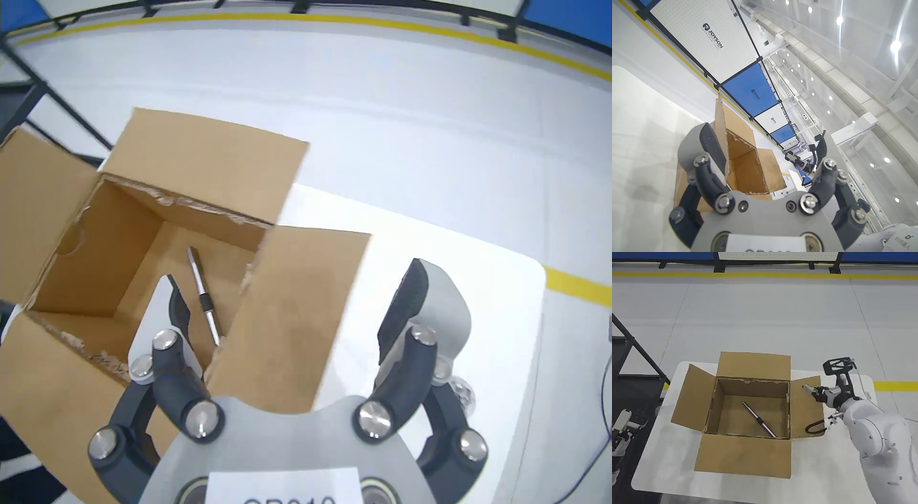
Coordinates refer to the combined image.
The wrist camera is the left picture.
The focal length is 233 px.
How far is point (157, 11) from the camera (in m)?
1.910
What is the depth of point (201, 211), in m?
0.332
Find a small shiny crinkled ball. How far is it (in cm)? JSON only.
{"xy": [465, 392], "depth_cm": 33.3}
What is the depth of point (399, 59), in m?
1.423
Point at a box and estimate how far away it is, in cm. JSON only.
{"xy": [306, 311], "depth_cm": 22.5}
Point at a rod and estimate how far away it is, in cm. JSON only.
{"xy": [204, 295], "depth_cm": 40.4}
